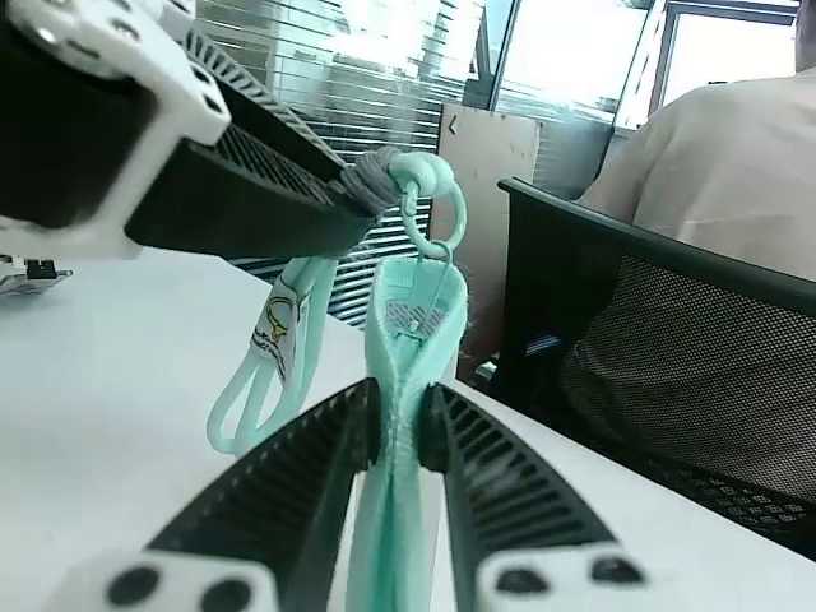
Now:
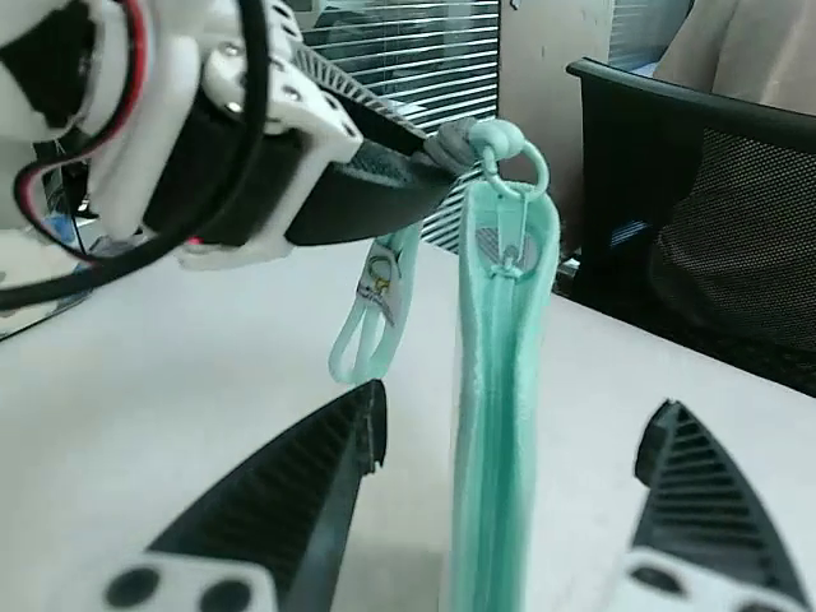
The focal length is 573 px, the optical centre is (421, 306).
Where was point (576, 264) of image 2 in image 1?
[493, 368]
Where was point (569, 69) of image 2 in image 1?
[500, 184]
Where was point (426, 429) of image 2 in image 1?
hidden
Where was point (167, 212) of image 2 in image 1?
moved
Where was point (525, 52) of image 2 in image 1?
[460, 171]
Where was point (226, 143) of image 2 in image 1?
moved
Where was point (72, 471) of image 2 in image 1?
out of view
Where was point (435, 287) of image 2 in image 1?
[360, 369]
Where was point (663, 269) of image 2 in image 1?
[575, 379]
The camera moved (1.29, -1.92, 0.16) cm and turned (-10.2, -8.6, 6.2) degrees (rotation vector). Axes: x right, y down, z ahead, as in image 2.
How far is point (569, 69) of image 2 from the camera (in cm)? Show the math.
Match in image 1: (500, 184)
Lens distortion: small
Corrected for the turn = (500, 184) rotated by (10.2, 8.6, -6.2) degrees = (577, 52)
Parallax in y = 52 - 69 = -17 px
Pixels from centre = 52 - 306 = -254 px
Depth = (focal length * move down - pixels from centre * move ahead) / parallax = (573 * (-1.92) - (-254) * 0.16) / (-17) = (-1100.16 - (-40.64)) / (-17) = -1059.52 / (-17) = 62.3 cm
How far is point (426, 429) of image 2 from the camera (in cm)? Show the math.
Match in image 1: hidden, so can't triangulate
Depth by eye ~ 40.4 cm
